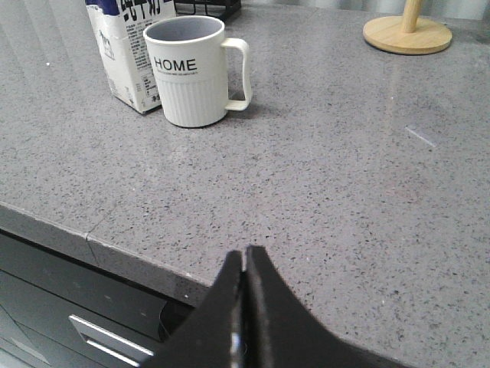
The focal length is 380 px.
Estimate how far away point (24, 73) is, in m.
0.554
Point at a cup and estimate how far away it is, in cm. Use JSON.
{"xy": [186, 46], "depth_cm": 35.4}
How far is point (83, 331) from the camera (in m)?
0.503
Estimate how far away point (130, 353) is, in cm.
48.5
